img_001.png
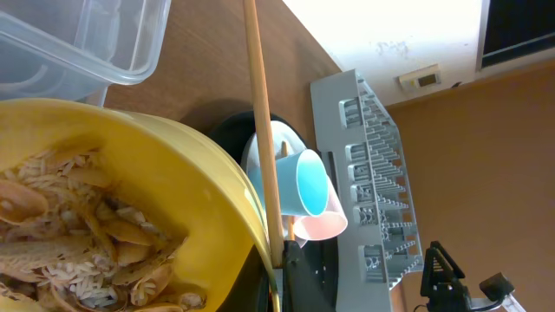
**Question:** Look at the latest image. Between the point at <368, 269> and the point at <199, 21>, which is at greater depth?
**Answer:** the point at <368, 269>

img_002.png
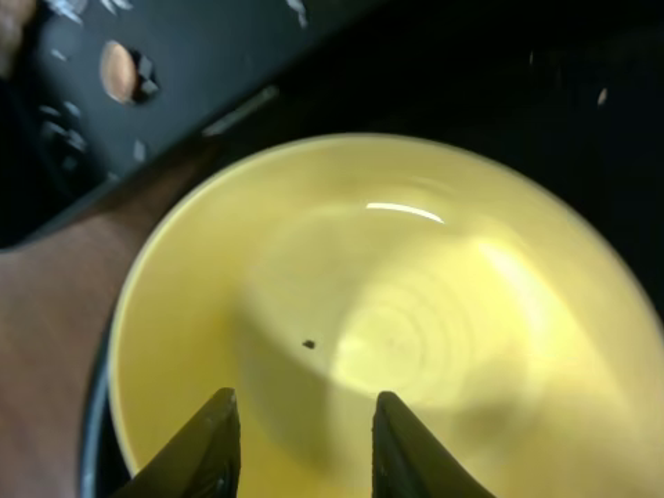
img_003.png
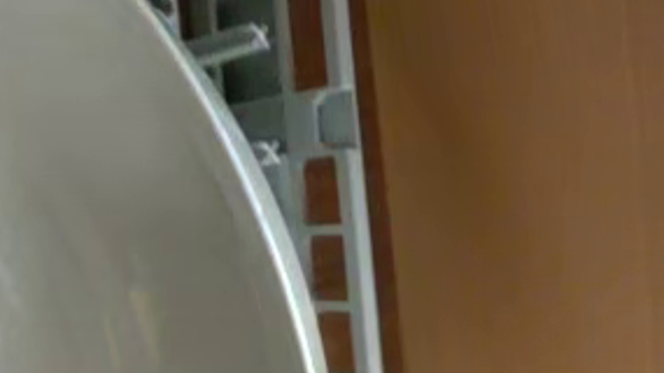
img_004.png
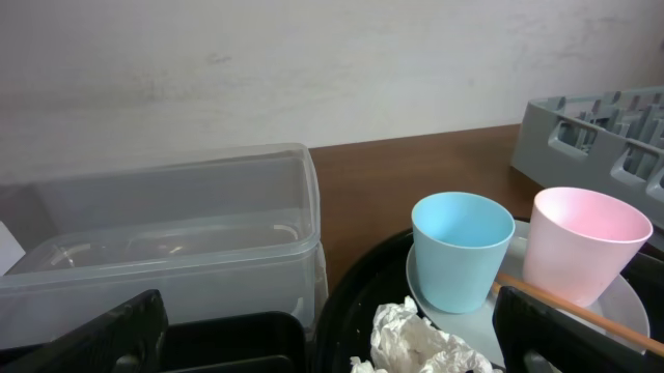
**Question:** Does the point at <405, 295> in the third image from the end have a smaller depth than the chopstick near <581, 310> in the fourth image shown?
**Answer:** yes

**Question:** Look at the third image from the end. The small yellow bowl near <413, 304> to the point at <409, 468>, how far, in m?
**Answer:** approximately 0.062 metres

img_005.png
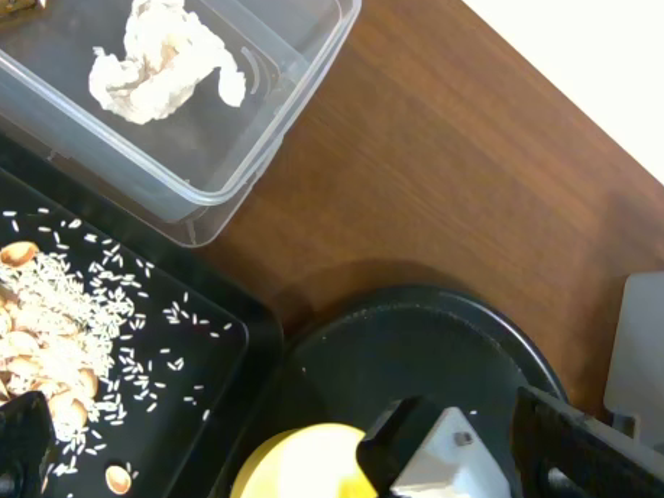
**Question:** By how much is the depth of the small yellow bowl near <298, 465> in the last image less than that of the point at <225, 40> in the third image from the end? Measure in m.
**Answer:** 0.071 metres

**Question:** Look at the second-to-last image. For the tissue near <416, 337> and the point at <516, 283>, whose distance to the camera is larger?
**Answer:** the point at <516, 283>

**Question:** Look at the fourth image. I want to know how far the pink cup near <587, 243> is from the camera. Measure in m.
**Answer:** approximately 0.243 metres

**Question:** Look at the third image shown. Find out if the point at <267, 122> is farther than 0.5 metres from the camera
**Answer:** no

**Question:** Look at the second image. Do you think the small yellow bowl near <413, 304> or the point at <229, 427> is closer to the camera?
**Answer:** the point at <229, 427>

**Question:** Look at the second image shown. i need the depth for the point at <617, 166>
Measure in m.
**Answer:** approximately 0.121 metres

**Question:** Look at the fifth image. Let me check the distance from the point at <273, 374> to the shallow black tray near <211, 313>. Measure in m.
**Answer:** approximately 0.060 metres

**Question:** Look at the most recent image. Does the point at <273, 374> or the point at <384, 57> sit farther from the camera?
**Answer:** the point at <384, 57>

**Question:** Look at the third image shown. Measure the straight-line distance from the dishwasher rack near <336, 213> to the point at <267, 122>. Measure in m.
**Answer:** approximately 0.061 metres

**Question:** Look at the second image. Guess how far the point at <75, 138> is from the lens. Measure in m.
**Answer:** approximately 0.151 metres

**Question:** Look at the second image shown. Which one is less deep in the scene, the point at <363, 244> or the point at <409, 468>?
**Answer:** the point at <409, 468>

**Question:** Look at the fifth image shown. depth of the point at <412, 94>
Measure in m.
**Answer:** approximately 0.453 metres

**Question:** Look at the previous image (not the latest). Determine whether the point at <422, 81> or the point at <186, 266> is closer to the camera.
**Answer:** the point at <186, 266>

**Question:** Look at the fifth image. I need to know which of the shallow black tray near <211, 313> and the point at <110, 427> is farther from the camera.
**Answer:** the shallow black tray near <211, 313>

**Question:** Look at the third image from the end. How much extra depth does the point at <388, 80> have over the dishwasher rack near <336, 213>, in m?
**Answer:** approximately 0.068 metres

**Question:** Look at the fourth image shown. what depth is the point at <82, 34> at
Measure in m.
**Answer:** approximately 0.477 metres

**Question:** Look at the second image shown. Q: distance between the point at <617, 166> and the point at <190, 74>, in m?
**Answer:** approximately 0.125 metres

